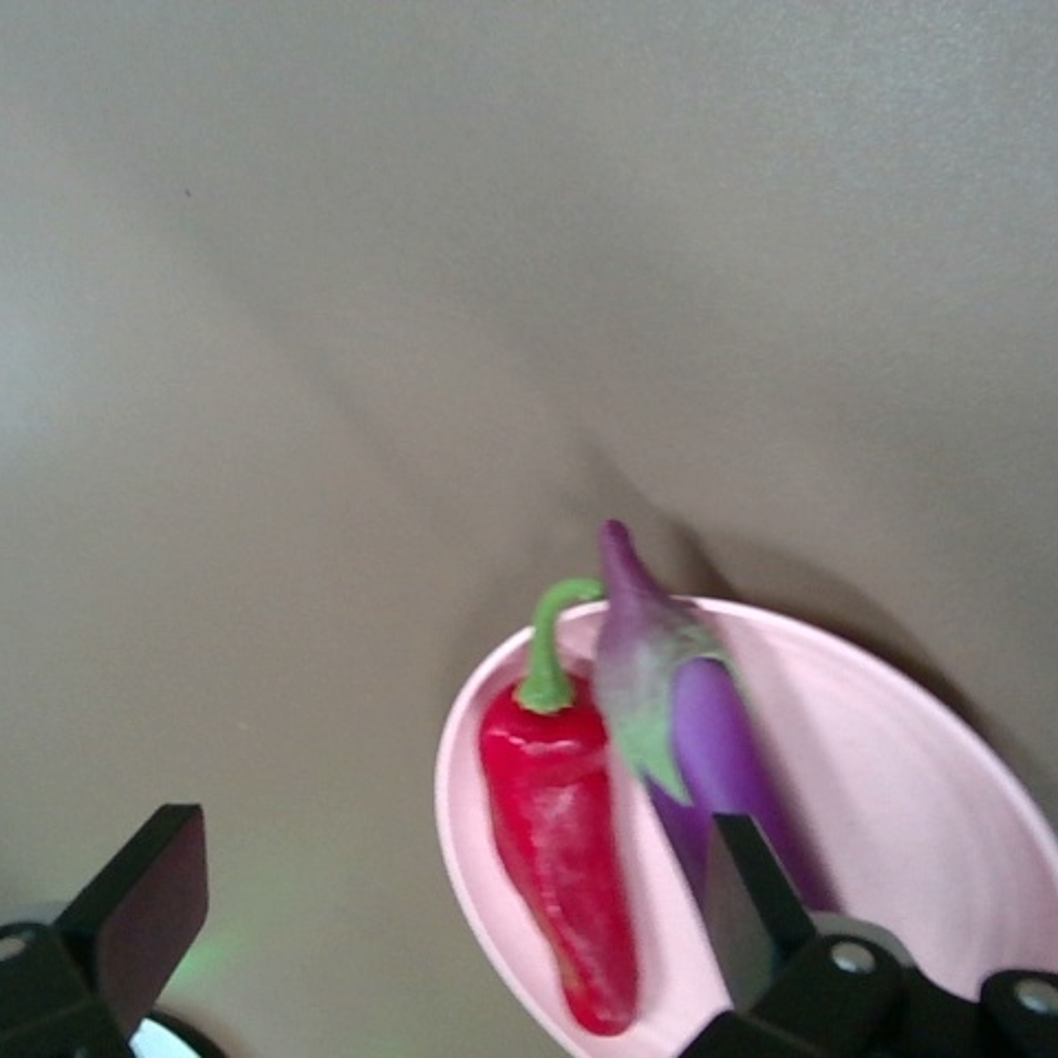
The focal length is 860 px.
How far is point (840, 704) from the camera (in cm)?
24.6
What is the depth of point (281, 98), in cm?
28.7
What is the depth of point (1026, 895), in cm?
22.3
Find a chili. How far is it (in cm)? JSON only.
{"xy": [558, 836], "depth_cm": 27.4}
